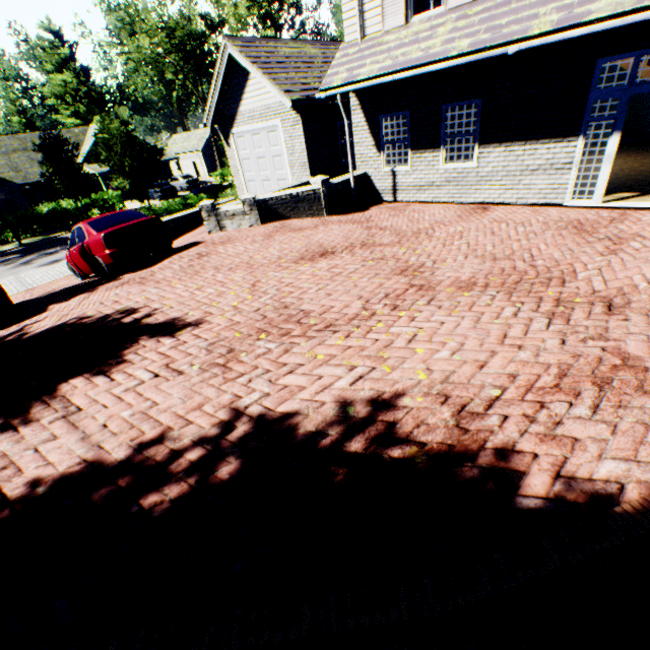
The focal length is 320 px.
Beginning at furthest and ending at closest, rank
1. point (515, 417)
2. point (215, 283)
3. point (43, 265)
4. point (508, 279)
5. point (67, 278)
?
point (43, 265) → point (67, 278) → point (215, 283) → point (508, 279) → point (515, 417)

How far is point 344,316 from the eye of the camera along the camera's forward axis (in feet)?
16.0

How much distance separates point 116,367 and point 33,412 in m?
1.00

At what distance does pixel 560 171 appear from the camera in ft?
26.1

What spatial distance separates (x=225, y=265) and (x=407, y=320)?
4693mm

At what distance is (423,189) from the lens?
10.4 metres

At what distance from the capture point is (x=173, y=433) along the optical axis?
3.34 m

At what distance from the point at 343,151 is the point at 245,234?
1497 cm

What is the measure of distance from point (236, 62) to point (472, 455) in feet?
51.7

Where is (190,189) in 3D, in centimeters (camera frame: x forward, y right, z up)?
(3669, -1519, 1531)

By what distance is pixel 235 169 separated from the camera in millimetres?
15773

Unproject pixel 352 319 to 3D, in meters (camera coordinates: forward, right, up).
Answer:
(4.77, 0.41, 0.08)

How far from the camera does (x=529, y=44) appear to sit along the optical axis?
622 centimetres

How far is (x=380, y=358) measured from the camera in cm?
393

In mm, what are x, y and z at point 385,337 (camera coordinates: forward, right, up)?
(4281, 796, -167)

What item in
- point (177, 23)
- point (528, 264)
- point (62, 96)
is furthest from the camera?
point (62, 96)

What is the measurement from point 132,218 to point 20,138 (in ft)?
129

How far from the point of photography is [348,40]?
9.61 m

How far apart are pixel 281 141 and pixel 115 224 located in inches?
297

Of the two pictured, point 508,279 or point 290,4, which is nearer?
point 508,279

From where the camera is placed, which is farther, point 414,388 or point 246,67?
point 246,67

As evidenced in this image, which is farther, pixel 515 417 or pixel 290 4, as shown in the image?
pixel 290 4

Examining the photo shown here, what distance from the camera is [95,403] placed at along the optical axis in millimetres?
3947
